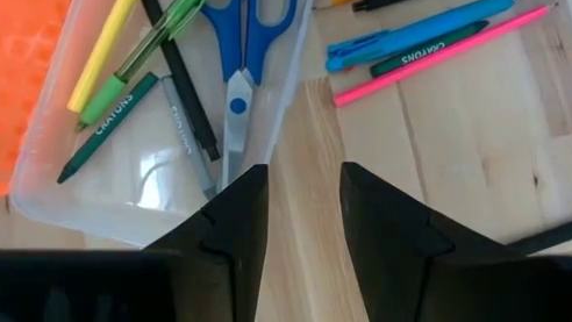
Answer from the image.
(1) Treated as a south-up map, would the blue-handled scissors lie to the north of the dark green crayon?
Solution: no
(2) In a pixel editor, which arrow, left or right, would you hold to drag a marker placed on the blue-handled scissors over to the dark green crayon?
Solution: left
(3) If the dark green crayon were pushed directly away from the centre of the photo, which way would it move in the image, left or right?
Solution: left
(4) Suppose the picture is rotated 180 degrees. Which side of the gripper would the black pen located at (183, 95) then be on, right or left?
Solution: right
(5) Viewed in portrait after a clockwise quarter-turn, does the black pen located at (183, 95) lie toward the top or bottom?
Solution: top
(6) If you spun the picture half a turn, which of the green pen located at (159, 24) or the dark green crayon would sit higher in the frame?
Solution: the dark green crayon
